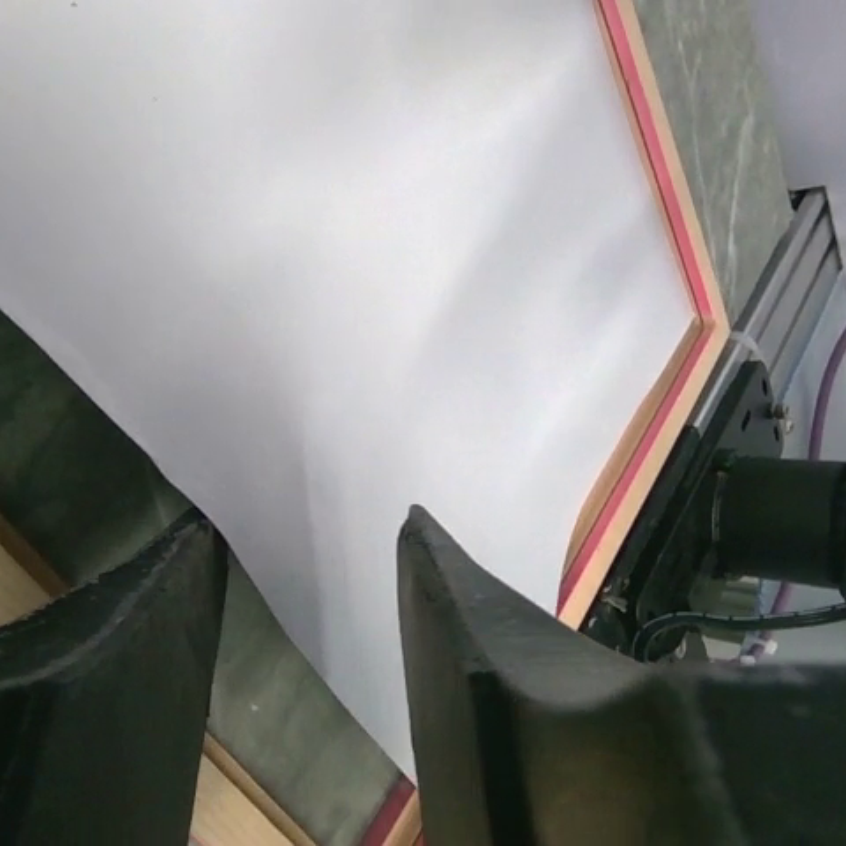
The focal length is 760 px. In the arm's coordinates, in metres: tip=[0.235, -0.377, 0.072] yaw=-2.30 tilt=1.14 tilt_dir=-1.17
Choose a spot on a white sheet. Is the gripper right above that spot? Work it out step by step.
White sheet: pixel (296, 203)
Going straight down, the gripper lands at: (167, 507)
Gap right in the picture ~ 0.036 m
Gap up in the picture ~ 0.086 m
Picture right, in the arm's axes = (cos(yaw), sin(yaw)) = (cos(-2.30), sin(-2.30)) = (-0.666, -0.746)
Picture up, in the arm's axes = (-sin(yaw), cos(yaw)) = (0.746, -0.666)
Move = gap right * picture right + gap up * picture up = 0.036 * (-0.666, -0.746) + 0.086 * (0.746, -0.666) = (0.040, -0.084) m
Target = tip + move = (0.235, -0.377) + (0.040, -0.084) = (0.275, -0.461) m
Length of the move = sqrt(0.040**2 + (-0.084)**2) = 0.093 m
Lined up (within 0.02 m)? 0.093 >= 0.02, so no
